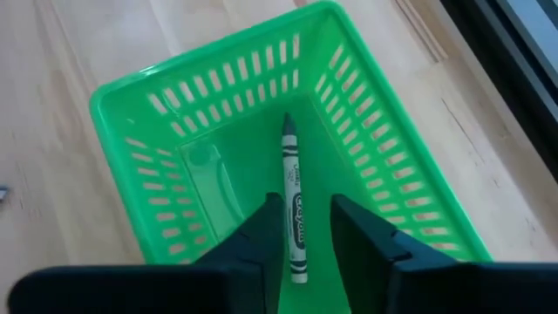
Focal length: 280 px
1. What move, in centimetres along the camera axes (x forward, y left, z up), would bring the gripper's fingertips exactly to the grey crayon?
(4.2, 0.5, -1.0)
